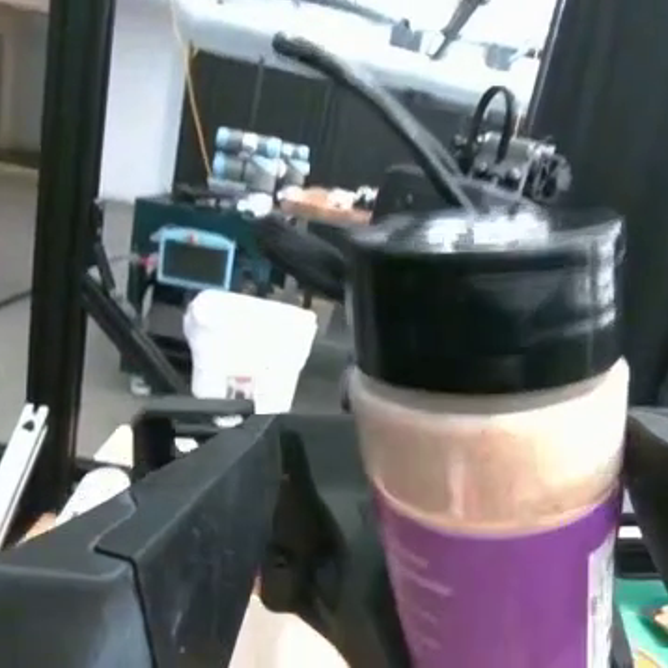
**The black lid located at (487, 297) within 2.4cm of the fingers' ends?**
nope

